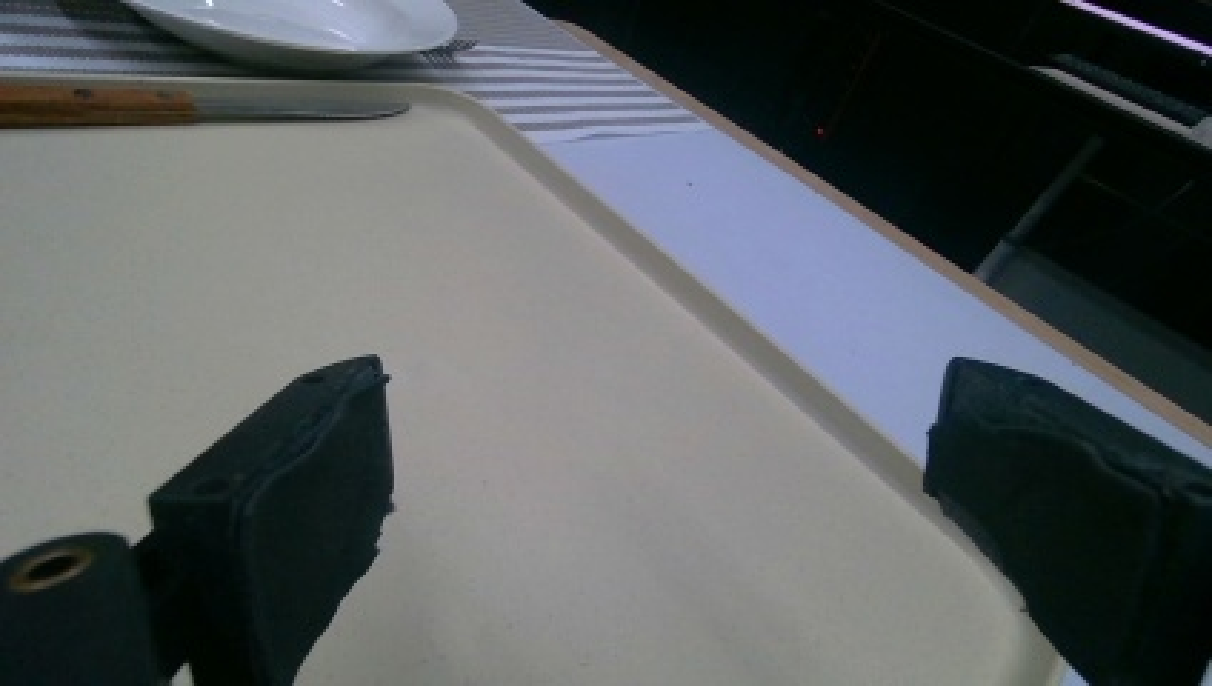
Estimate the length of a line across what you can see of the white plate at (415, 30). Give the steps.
True size ≈ 13.5 cm
Opposite edges: (178, 35), (453, 35)
Size in pixels = 453 - 178 = 275 px
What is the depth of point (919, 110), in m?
1.61
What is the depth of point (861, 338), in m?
0.32
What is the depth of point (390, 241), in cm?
25.0
